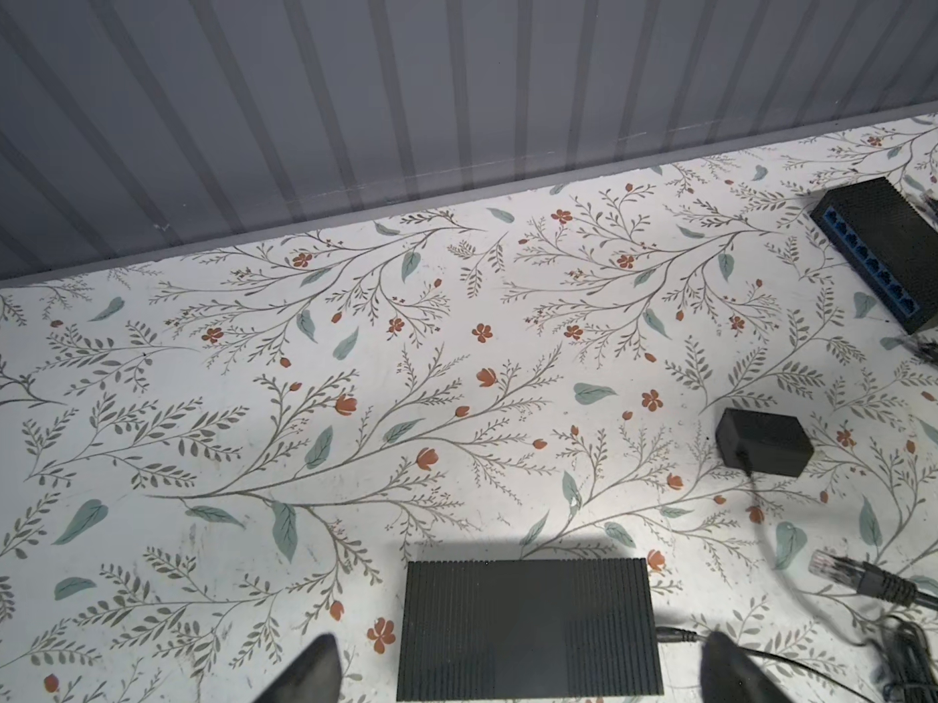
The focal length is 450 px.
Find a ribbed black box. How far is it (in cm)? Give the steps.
Pixel: (913, 269)
Endpoints: (869, 285), (929, 224)
Apparent size = sqrt((929 - 869)^2 + (285 - 224)^2) = 86 px
Actual size ≈ 7.3 cm
Depth = focal length * actual size / apparent size = 450 * 7.3 / 86 = 38.2 cm
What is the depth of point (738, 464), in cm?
31.1
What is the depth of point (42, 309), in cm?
36.3
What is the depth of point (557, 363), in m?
0.355
